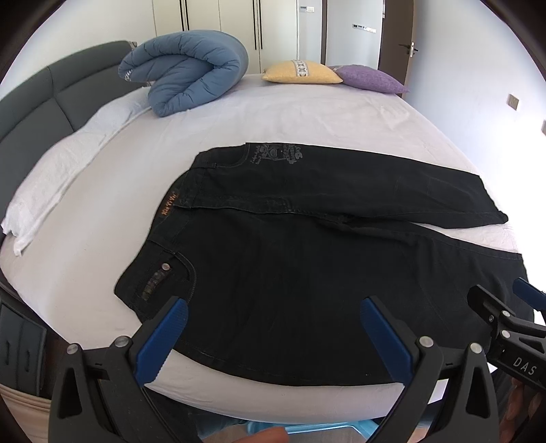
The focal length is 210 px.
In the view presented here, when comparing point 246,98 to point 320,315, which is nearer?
point 320,315

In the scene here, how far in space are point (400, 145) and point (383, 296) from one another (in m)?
0.440

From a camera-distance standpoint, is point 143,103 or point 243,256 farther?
point 143,103

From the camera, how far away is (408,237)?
0.257 m

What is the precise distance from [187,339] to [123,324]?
0.105 m

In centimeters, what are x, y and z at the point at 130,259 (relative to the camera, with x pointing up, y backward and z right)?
(-4.3, -27.6, -22.5)

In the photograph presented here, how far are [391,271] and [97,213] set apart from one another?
575mm

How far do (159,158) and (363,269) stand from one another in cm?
52.8

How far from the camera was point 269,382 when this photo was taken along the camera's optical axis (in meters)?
0.170

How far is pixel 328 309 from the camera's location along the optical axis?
8.42 inches

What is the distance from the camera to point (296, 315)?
0.696 feet

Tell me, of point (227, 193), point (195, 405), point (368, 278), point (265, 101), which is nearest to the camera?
point (195, 405)

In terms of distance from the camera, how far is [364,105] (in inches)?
26.15

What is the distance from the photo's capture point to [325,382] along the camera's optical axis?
0.165 metres

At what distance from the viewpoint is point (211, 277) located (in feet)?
0.804

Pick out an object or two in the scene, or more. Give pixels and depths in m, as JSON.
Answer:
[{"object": "rolled blue duvet", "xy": [191, 71], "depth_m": 0.686}, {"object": "wide bed", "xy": [290, 115], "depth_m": 0.573}, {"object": "purple cushion", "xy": [370, 78], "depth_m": 0.851}, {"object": "yellow cushion", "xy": [302, 72], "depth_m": 0.905}]

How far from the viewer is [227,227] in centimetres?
29.2

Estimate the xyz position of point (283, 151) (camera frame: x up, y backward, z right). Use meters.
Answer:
(0.167, -0.409, 0.022)
